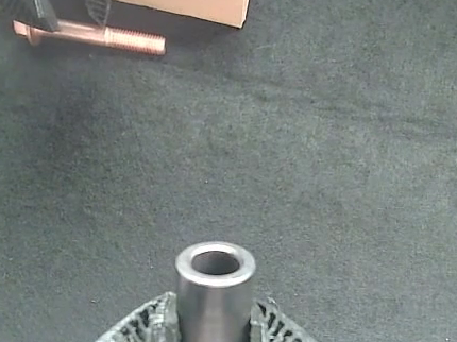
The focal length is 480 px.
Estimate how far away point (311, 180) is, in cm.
25.5
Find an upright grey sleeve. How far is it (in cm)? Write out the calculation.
Position in the image: (216, 312)
Endpoints: (179, 319), (250, 319)
Apparent span = 250 - 179 = 71 px
Physical span ≈ 1.8 cm
Depth = focal length * physical span / apparent span = 480 * 1.8 / 71 = 12.2 cm
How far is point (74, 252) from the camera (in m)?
0.250
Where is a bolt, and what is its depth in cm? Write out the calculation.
Position in the image: (88, 38)
Endpoints: (15, 30), (165, 42)
Apparent span = sqrt((165 - 15)^2 + (42 - 30)^2) = 150 px
Physical span ≈ 8.0 cm
Depth = focal length * physical span / apparent span = 480 * 8.0 / 150 = 25.6 cm
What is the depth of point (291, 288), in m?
0.248
